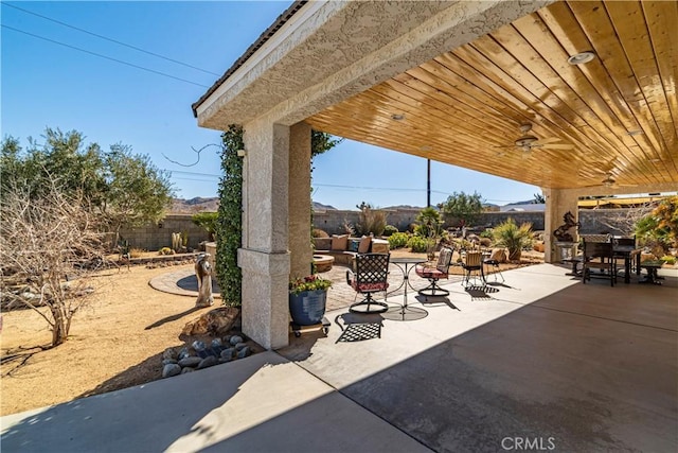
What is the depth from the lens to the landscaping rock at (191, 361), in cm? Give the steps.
Edge pixels: (178, 361), (201, 361)
Physical span across the line of sight: about 23.4 cm
Apparent span = 201 - 178 = 23 px
Focal length: about 310 px
Distance = focal length * physical span / apparent span = 310 * 23.4 / 23 = 315.4 cm
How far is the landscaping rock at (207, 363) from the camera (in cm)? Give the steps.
Edge pixels: (197, 366), (218, 360)
Physical span across the line of sight: about 22.2 cm
Apparent span = sqrt((218 - 197)^2 + (366 - 360)^2) = 22 px
Distance = focal length * physical span / apparent span = 310 * 22.2 / 22 = 312.8 cm
